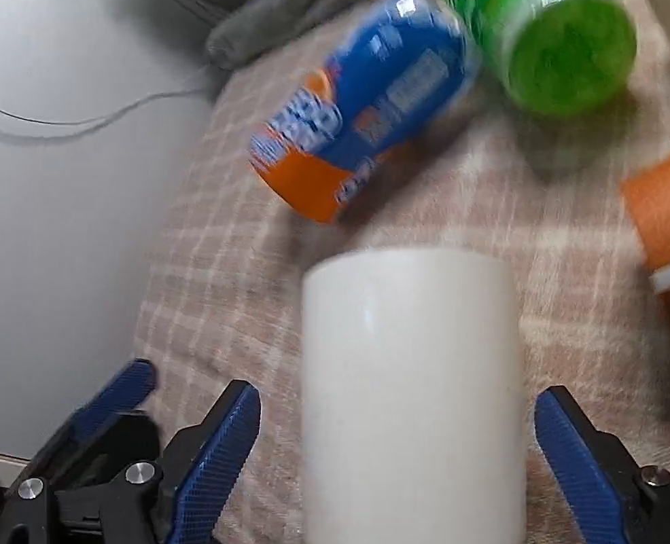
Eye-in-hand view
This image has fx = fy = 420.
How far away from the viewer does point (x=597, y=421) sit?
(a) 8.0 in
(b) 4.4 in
(b) 4.4 in
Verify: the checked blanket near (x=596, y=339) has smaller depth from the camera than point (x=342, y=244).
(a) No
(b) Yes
(b) Yes
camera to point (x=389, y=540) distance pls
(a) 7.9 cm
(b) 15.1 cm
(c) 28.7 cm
(a) 7.9 cm
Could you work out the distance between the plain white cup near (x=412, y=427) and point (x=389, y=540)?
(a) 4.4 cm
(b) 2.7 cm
(b) 2.7 cm
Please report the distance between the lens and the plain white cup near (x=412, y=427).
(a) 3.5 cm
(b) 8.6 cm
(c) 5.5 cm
(b) 8.6 cm
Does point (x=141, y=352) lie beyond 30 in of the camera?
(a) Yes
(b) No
(b) No
